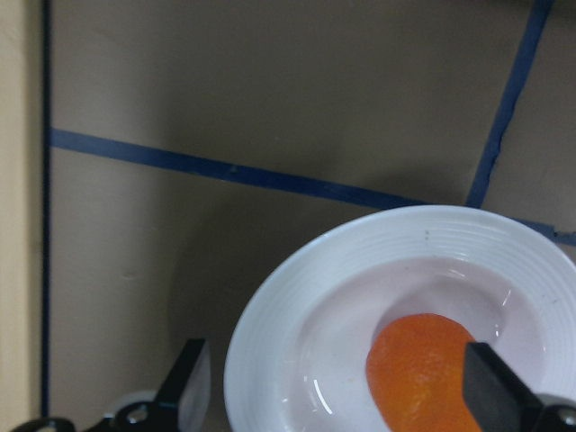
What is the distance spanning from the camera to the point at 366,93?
252 mm

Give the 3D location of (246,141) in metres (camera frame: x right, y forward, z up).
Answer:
(-0.028, 0.256, 0.045)

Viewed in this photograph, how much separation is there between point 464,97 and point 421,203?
7.1 centimetres

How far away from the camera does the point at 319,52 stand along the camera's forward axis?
0.244 meters

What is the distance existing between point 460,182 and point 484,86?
6.0cm

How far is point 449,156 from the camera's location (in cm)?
26.7

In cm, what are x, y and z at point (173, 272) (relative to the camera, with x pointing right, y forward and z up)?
(-7.9, 27.6, -3.8)

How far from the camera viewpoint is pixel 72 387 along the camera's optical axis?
0.295 meters

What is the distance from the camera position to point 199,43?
239 millimetres

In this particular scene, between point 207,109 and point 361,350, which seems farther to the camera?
point 361,350

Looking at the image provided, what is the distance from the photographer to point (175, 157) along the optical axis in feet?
0.836

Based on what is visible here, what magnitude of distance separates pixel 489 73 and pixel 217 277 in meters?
0.215

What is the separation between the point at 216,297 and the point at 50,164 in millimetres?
131

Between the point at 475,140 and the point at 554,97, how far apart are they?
55 mm

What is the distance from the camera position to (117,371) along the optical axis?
0.295 meters

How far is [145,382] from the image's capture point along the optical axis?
300 millimetres

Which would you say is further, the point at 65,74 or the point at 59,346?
the point at 59,346

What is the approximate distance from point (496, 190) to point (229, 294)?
19.1cm

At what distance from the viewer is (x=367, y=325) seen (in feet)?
0.897

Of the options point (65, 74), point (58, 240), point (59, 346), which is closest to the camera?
point (65, 74)

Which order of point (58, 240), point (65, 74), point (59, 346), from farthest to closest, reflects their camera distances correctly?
point (59, 346), point (58, 240), point (65, 74)

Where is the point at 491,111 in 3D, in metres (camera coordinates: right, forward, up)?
(0.125, 0.260, 0.065)
